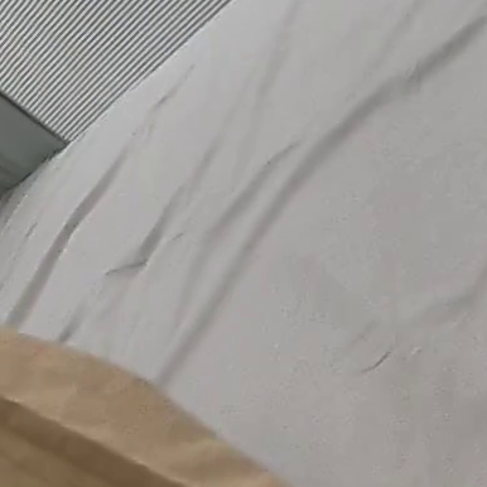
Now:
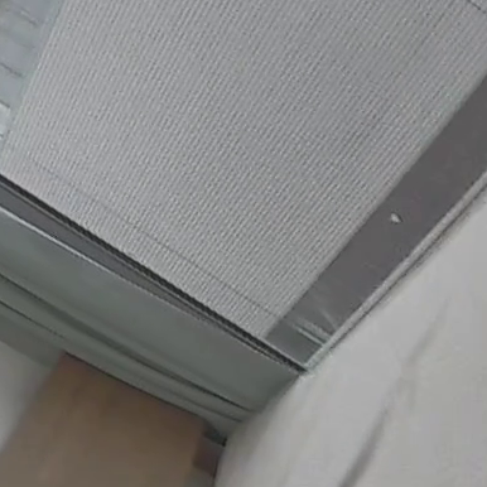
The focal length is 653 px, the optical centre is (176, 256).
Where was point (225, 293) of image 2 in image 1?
[18, 78]
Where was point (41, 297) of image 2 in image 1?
out of view
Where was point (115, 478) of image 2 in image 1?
out of view
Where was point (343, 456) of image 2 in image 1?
[87, 193]
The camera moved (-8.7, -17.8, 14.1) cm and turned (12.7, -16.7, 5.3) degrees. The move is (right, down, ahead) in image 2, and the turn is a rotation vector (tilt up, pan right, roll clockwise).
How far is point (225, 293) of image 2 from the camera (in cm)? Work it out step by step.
In image 1: (18, 78)
Lens distortion: too large to triangulate
Estimated depth ≈ 154.6 cm
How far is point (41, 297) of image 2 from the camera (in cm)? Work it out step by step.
In image 1: out of view, so can't triangulate
Estimated depth ≈ 146.1 cm
